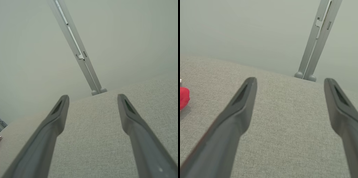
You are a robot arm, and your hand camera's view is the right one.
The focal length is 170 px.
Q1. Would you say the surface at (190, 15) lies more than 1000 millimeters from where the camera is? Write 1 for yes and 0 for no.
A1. 0

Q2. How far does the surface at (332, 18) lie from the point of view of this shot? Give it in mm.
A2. About 647 millimeters.

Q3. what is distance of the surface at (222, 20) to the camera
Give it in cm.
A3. About 70.6 centimeters.

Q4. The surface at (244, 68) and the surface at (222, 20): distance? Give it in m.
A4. About 0.356 meters.

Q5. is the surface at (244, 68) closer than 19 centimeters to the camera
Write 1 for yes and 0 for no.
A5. 0

